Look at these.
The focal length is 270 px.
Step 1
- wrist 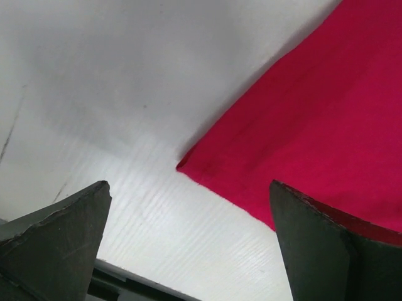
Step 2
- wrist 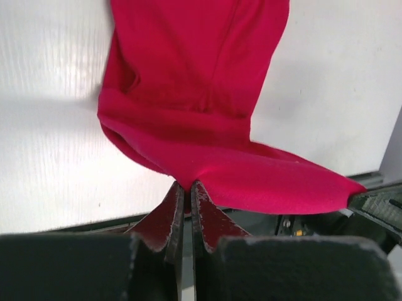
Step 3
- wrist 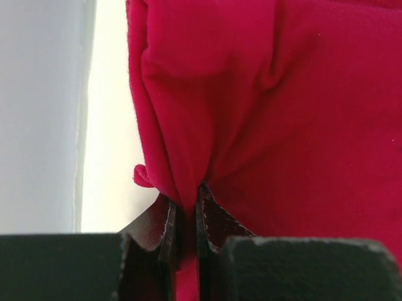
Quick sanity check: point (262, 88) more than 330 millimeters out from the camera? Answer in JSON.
{"result": false}
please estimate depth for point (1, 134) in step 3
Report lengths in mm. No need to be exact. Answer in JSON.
{"result_mm": 232}
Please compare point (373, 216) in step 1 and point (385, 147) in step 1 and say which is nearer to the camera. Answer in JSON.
{"result": "point (385, 147) in step 1"}
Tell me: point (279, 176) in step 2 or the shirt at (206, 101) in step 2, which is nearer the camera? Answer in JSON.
{"result": "point (279, 176) in step 2"}
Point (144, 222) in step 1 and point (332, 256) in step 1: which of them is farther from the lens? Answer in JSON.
{"result": "point (144, 222) in step 1"}
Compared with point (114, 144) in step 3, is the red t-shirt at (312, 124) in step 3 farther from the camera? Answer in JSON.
{"result": false}
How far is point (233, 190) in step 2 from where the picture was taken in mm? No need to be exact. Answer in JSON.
{"result_mm": 176}
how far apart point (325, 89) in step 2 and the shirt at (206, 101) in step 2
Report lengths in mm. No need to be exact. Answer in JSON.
{"result_mm": 250}
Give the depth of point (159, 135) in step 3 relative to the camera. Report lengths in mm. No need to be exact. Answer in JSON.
{"result_mm": 121}
